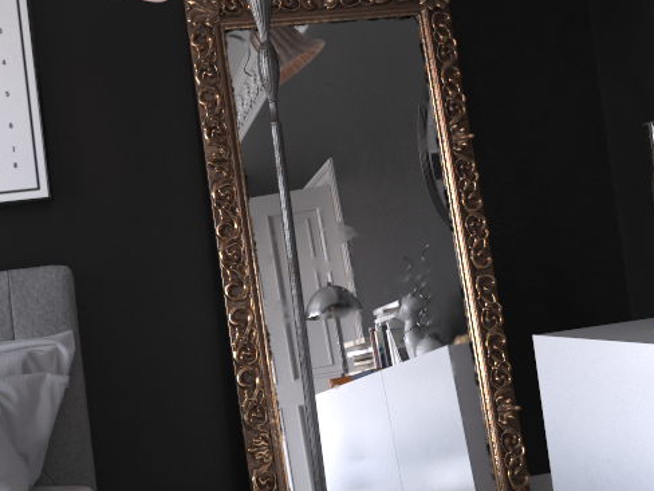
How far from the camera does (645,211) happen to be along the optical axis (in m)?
4.40

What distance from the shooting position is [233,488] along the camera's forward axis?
13.6 feet

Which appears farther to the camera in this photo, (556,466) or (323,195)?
(323,195)

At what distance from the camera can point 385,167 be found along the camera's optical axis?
426cm

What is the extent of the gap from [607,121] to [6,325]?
2354mm

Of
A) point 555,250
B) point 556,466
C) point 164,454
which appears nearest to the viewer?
point 556,466

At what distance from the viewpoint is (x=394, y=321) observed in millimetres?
4200

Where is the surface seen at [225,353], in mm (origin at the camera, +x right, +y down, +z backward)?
(-356, 377, -4167)

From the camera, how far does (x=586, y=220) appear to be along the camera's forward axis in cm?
456

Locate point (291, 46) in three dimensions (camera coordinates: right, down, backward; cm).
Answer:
(-13, -71, -423)

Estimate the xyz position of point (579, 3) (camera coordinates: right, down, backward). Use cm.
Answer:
(97, -93, -459)

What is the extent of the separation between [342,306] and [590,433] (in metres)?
0.98

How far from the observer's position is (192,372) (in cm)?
413

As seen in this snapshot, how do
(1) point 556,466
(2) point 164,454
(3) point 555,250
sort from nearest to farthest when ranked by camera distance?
(1) point 556,466, (2) point 164,454, (3) point 555,250

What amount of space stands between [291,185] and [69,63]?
88 cm

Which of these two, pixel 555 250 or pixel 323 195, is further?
pixel 555 250

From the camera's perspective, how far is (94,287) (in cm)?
405

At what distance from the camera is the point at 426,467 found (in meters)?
4.16

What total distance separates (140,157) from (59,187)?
0.97 ft

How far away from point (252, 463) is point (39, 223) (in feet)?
3.57

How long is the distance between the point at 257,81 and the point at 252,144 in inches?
9.0

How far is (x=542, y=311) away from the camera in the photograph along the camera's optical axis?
4.49 m

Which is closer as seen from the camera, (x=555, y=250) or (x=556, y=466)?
(x=556, y=466)
